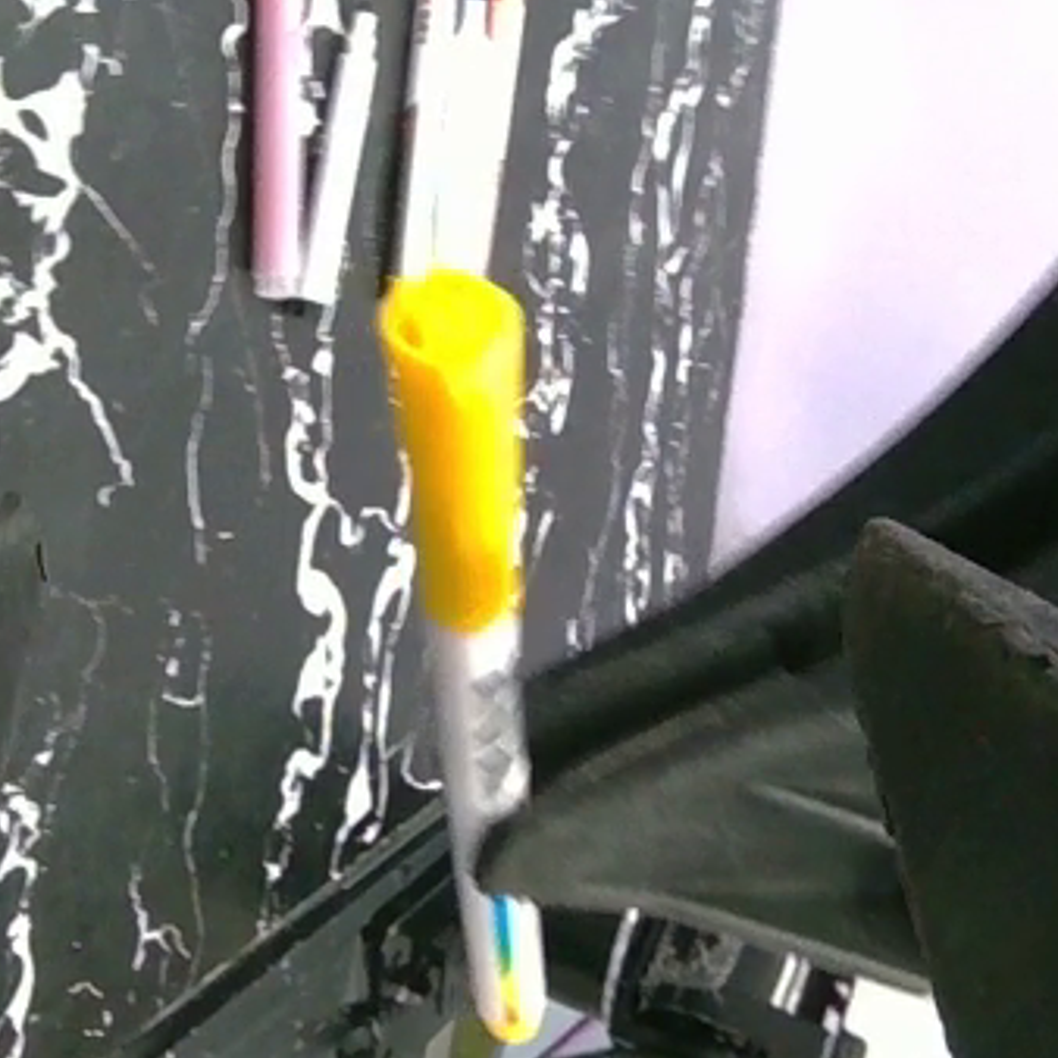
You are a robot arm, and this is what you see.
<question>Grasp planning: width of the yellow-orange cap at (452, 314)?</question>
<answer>1.2 centimetres</answer>
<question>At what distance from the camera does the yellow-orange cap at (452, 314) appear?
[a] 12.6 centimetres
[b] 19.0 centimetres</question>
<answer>[a] 12.6 centimetres</answer>
